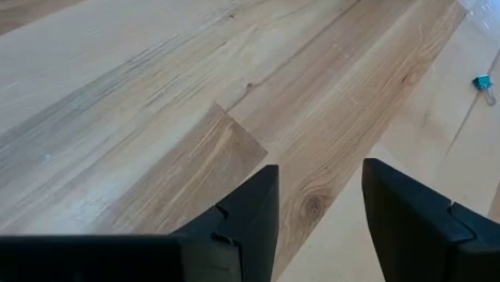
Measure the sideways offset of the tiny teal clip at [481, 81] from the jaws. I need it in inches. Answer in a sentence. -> The off-center distance of the tiny teal clip at [481, 81] from the gripper centerline is 5.6 inches to the right.
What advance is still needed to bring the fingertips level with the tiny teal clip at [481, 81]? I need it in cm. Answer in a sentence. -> The axial distance from the jaws to the tiny teal clip at [481, 81] is 17.7 centimeters.
